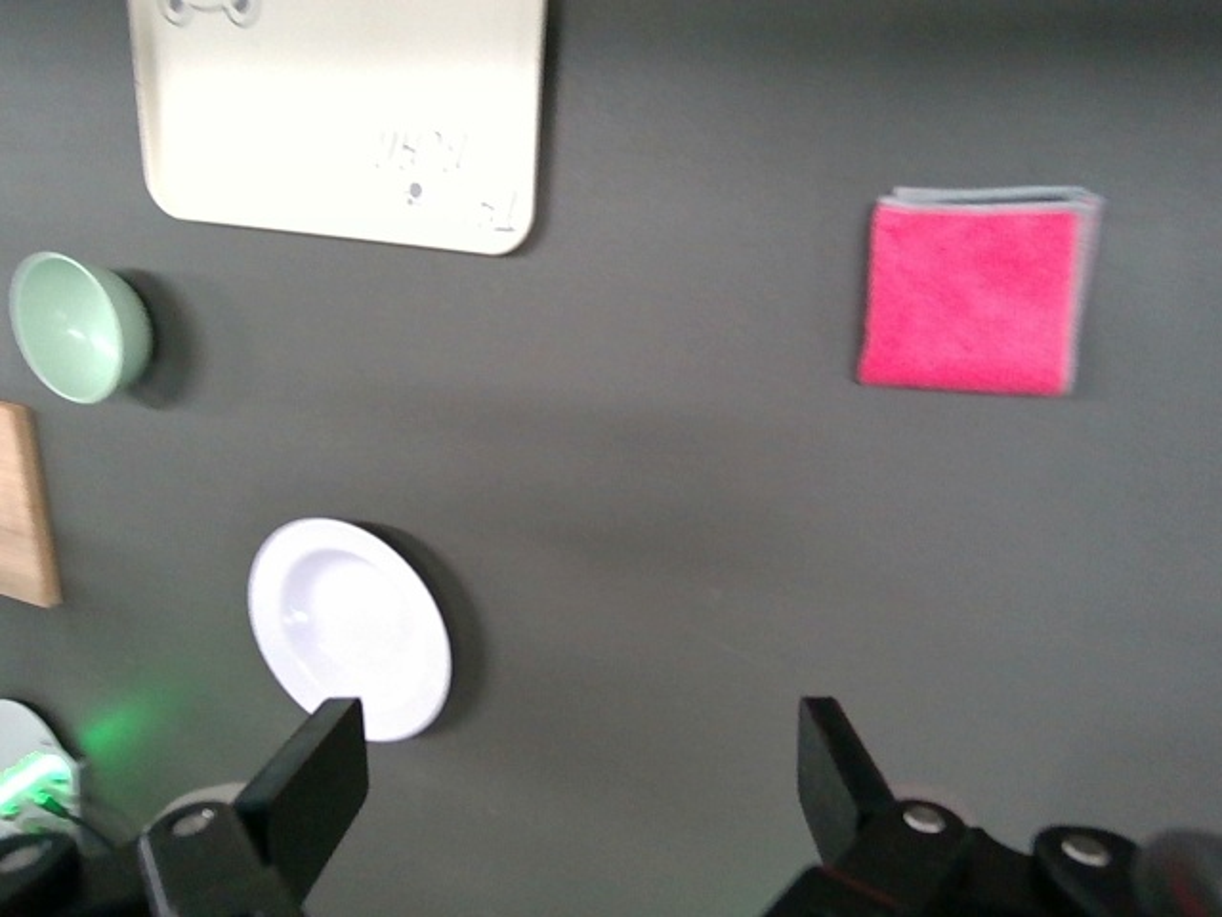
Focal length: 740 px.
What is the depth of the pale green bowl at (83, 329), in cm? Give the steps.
Real size ≈ 14.5 cm
Opposite edges: (19, 267), (132, 381)
Size in pixels = sqrt((132 - 19)^2 + (381 - 267)^2) = 161 px
Distance = focal length * real size / size in pixels = 740 * 14.5 / 161 = 66.6 cm
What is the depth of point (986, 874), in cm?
9.9
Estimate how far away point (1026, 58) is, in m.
0.420
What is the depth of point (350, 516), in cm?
68.1
